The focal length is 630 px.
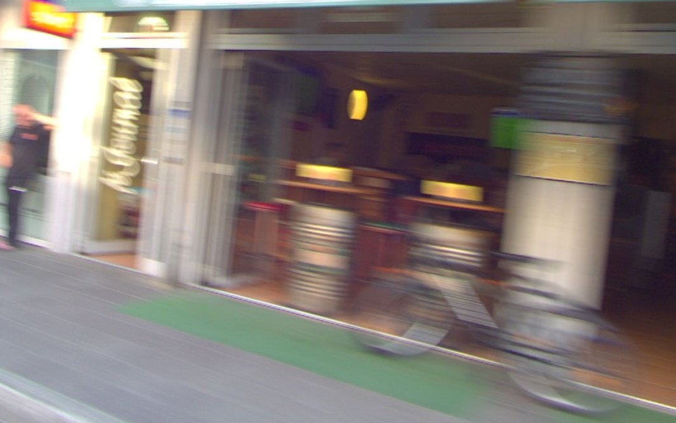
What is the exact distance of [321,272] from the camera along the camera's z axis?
558 centimetres

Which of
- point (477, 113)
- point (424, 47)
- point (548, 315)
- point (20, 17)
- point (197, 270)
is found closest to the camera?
point (548, 315)

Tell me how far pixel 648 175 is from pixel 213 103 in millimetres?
7032

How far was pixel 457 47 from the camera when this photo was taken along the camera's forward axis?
4861 mm

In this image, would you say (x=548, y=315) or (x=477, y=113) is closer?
(x=548, y=315)

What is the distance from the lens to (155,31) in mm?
6286

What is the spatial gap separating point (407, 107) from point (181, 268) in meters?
9.27

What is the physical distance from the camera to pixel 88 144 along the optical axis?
265 inches

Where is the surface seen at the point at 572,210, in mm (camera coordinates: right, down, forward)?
(1577, -12, 4522)

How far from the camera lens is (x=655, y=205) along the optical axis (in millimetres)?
9081

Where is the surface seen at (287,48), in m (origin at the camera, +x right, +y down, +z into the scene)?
(-0.46, -1.38, 5.51)

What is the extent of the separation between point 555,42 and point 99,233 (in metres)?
5.30

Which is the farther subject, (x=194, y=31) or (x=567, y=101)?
(x=194, y=31)

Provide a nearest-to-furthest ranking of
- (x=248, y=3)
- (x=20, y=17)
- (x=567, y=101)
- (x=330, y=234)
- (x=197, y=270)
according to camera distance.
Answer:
(x=248, y=3) < (x=567, y=101) < (x=330, y=234) < (x=197, y=270) < (x=20, y=17)

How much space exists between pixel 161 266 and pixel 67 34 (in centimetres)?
268

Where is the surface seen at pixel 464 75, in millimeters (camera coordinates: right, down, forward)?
(2109, -2226, 10943)

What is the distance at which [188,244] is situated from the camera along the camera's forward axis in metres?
5.98

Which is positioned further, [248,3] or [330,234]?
[330,234]

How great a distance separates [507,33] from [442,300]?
1.92m

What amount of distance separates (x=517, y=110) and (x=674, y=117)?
268 cm

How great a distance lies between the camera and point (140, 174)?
25.0ft

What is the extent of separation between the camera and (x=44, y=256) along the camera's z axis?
21.5 ft

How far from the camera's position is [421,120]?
14.2 meters
